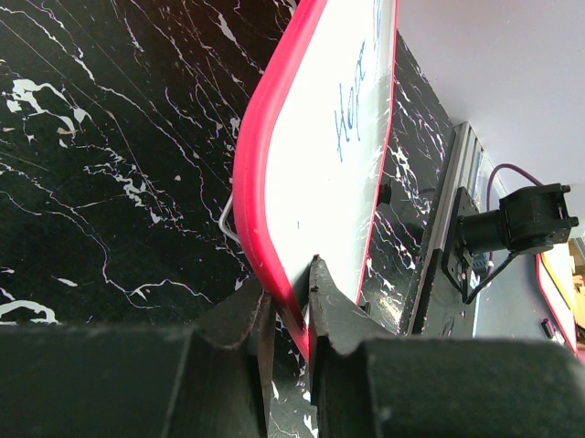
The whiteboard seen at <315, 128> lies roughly 5.8 cm from the fingertips.
